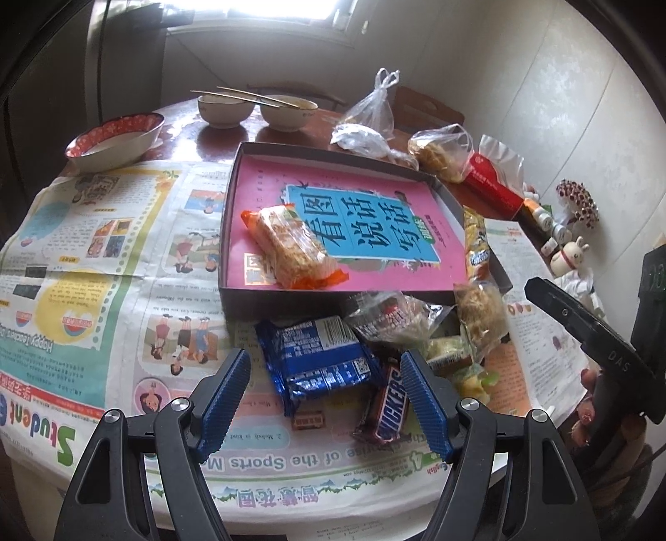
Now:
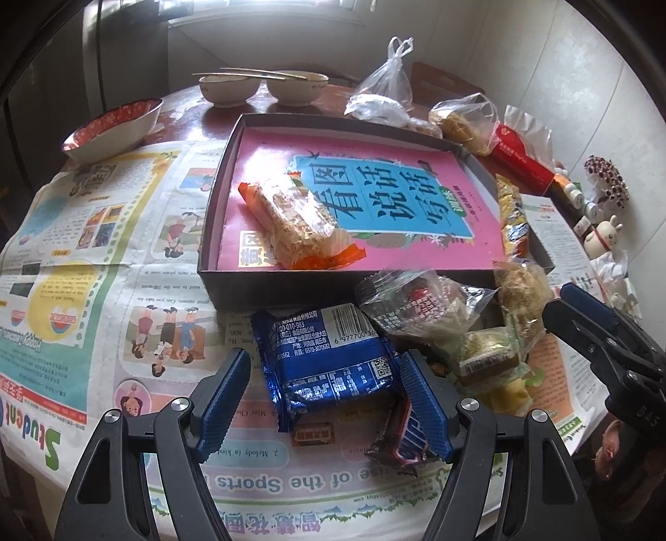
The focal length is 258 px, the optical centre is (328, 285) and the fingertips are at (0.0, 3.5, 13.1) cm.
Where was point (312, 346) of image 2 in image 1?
[308, 349]
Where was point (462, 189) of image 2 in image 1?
[433, 218]
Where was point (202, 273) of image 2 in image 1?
[222, 290]
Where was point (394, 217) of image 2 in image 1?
[372, 245]
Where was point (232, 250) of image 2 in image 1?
[238, 270]
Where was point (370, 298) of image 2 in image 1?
[353, 312]
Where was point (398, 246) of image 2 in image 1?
[375, 270]
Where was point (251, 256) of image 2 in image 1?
[255, 275]
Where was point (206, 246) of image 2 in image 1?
[221, 267]
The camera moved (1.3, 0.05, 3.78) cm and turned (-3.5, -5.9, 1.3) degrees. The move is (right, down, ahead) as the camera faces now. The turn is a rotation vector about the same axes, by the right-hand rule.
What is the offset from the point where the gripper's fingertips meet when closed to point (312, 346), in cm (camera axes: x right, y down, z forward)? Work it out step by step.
Match in image 1: (308, 349)
Lens distortion: small
Without the rotation = (308, 349) rotated by (3.5, 5.9, -1.3) degrees = (336, 332)
Shift in x = 336 - 312 = 24 px
Pixels from centre = 336 - 328 = 8 px
Depth = (focal length · move right - pixels from centre · move ahead) / shift = (258 · 1.3 - 8 · 3.78) / 24 = (335.4 - 30.24) / 24 = 305.16 / 24 = 12.7 cm
Right of the camera = (x - centre x) · depth / focal length = (312 - 328) · 12.7 / 258 = -0.8 cm
Down from the camera = (y - centre y) · depth / focal length = (346 - 285) · 12.7 / 258 = 3.0 cm
Offset = (right, down, depth) - fingertips = (-0.8, 3.0, 12.7) - (0.0, 3.5, 13.1) = (-0.8, -0.5, -0.4) cm
Is that point where the fingertips would close? yes
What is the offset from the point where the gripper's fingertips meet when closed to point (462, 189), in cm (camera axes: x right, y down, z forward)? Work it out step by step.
Match in image 1: (433, 218)
Lens distortion: too large to triangulate
Depth ≈ 26.8 cm
Right of the camera ≈ 16.5 cm
Down from the camera ≈ -11.7 cm
Offset = (right, down, depth) - fingertips = (16.5, -11.7, 26.8) - (0.0, 3.5, 13.1) = (16.5, -15.2, 13.7) cm
Is that point where the fingertips would close? no
